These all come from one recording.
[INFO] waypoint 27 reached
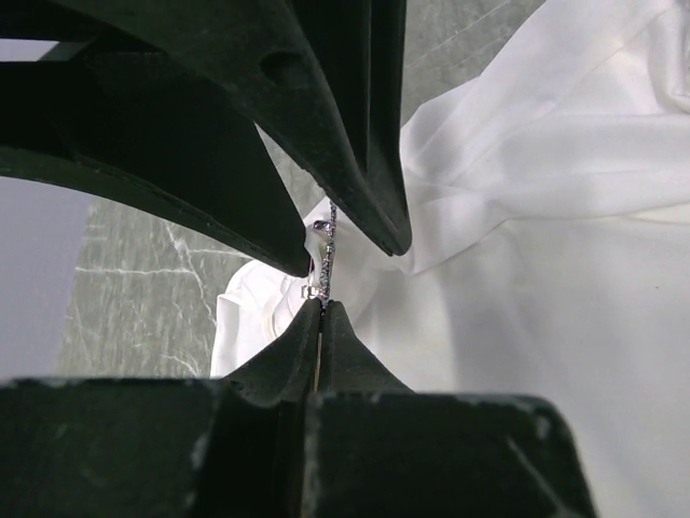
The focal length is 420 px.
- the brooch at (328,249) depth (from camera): 14.1 centimetres
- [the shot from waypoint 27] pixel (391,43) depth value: 11.3 centimetres
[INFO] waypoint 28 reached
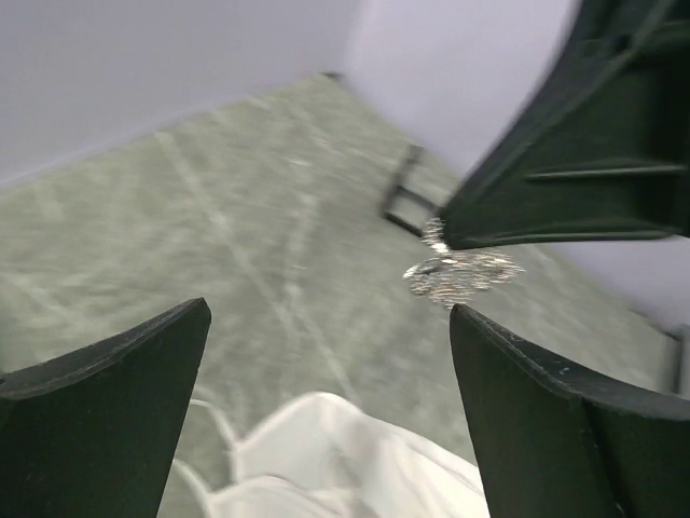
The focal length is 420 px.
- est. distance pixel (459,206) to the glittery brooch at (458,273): 2.6 centimetres
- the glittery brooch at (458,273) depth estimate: 15.8 centimetres
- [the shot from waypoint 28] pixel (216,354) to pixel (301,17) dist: 49.0 centimetres
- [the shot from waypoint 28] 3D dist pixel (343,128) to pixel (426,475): 49.8 centimetres
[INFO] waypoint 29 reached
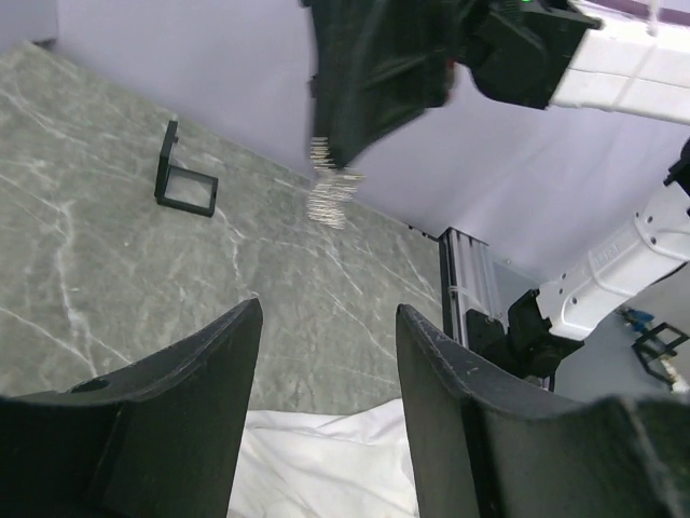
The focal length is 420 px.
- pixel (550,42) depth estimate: 25.3 centimetres
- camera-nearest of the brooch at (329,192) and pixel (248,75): the brooch at (329,192)
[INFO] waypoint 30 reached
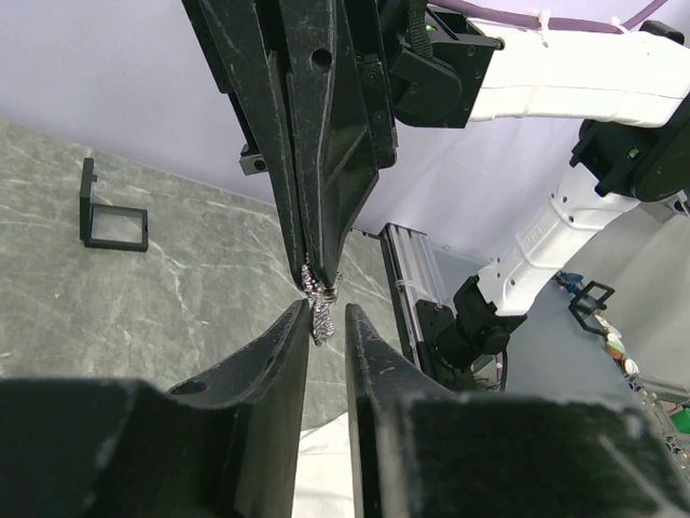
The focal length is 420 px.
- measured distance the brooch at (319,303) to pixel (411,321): 53.3 centimetres
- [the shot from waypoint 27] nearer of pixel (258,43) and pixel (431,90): pixel (258,43)
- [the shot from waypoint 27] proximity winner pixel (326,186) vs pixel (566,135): pixel (326,186)
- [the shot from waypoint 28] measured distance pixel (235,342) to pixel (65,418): 34.0 centimetres
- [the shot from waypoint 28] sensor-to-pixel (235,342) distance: 40.6 centimetres
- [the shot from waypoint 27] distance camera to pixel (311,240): 15.0 centimetres
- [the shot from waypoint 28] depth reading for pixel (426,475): 36.2 centimetres
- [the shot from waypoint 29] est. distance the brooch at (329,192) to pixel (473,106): 57.0 centimetres
